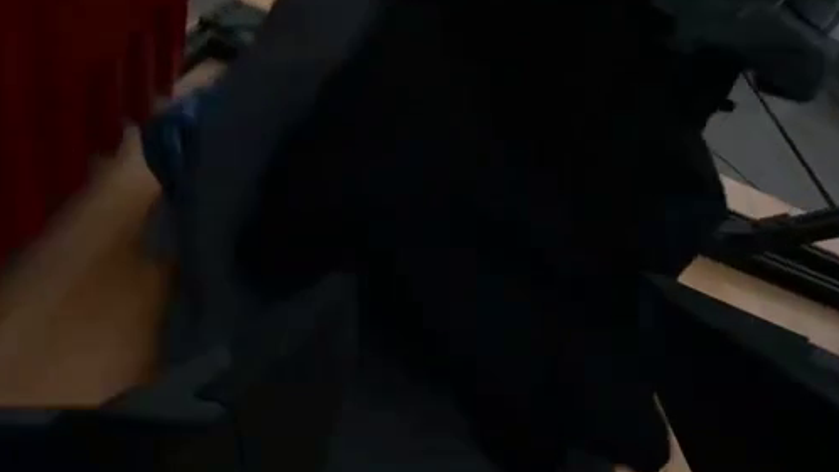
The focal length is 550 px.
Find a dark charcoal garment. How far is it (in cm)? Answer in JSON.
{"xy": [486, 167], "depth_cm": 23.2}
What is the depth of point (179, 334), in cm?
26.6
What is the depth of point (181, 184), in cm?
24.9
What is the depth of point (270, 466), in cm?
6.7
